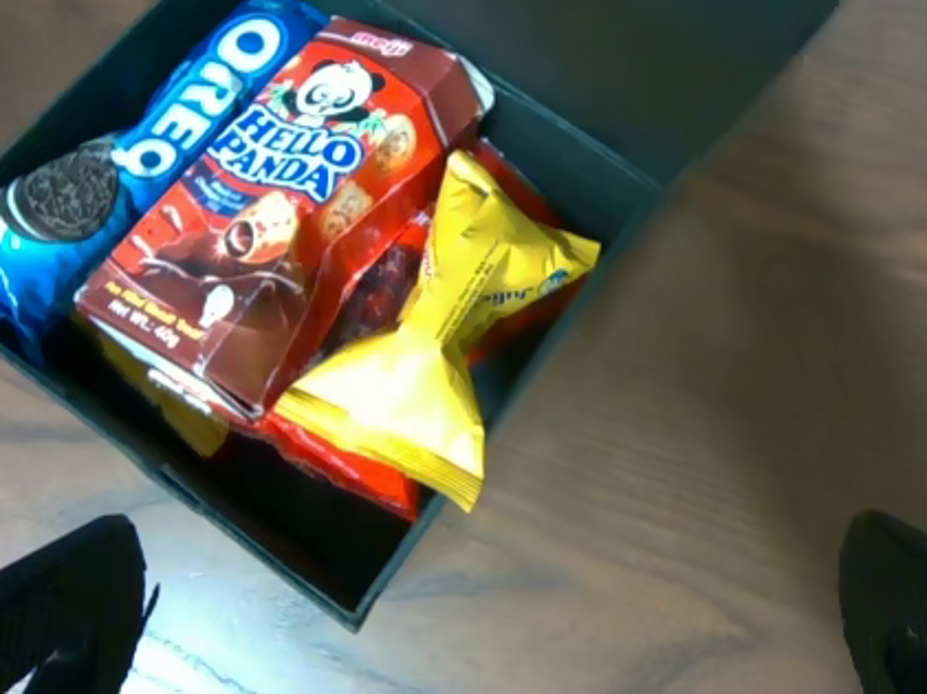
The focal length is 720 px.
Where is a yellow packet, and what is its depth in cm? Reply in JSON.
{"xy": [386, 399], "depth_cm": 20.9}
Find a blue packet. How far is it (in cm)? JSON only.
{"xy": [9, 258], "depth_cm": 22.2}
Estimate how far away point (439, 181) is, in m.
0.255
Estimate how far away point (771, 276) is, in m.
0.337
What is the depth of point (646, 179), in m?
0.251
